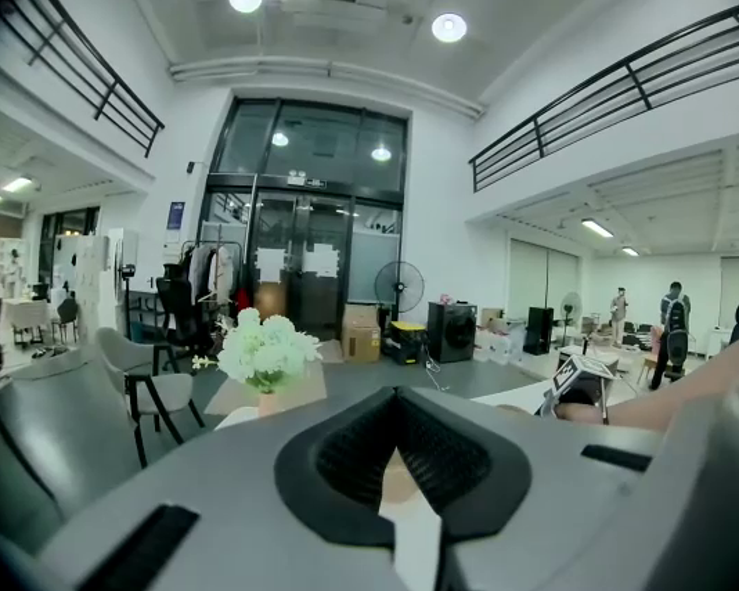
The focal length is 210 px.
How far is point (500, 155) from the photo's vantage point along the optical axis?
302.4cm

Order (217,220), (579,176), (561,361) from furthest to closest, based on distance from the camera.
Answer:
(217,220) > (561,361) > (579,176)

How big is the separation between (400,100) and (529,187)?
3.312 metres

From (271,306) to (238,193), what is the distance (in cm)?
218.5

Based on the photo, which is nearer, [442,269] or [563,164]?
[563,164]

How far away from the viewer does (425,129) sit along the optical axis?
358.4cm

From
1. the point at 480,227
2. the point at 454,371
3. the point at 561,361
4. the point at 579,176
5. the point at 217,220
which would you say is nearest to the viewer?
the point at 579,176

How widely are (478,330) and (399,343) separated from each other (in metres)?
1.523

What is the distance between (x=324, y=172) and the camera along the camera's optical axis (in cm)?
365.3

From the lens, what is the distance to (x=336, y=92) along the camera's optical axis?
3127mm

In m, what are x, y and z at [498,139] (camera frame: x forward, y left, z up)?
(2.895, -2.368, 2.956)

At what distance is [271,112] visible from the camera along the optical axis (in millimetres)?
3308

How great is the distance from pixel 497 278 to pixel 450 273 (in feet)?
4.311

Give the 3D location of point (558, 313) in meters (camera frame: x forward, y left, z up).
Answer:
(4.835, -5.609, -0.617)

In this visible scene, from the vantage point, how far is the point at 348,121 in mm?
3635

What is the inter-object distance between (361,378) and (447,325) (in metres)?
1.533

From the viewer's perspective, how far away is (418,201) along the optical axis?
3710 mm

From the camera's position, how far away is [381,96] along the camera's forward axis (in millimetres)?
3320

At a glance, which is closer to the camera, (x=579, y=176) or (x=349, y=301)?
(x=579, y=176)

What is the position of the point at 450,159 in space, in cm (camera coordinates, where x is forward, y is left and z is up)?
(374.8, -167.3, 290.4)

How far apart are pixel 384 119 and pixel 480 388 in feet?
17.749

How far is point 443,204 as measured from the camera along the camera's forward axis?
3811 millimetres

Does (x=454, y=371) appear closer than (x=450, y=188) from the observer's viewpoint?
Yes
